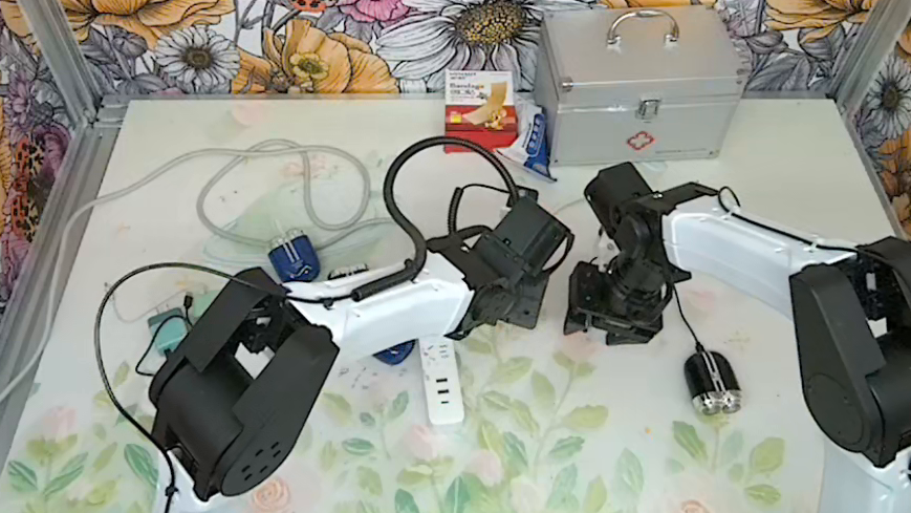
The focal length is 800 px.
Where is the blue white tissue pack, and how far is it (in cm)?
(530, 150), 112.1 cm
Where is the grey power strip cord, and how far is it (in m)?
(158, 176), 1.143 m
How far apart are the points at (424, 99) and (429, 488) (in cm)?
62.7
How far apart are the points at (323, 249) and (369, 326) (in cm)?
49.5
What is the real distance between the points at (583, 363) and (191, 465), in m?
0.538
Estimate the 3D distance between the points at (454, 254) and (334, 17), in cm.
57.1
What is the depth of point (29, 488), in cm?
86.4
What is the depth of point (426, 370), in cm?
92.3
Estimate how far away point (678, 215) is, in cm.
71.1
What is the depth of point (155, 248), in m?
1.060
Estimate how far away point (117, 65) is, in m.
1.229
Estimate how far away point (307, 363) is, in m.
0.510
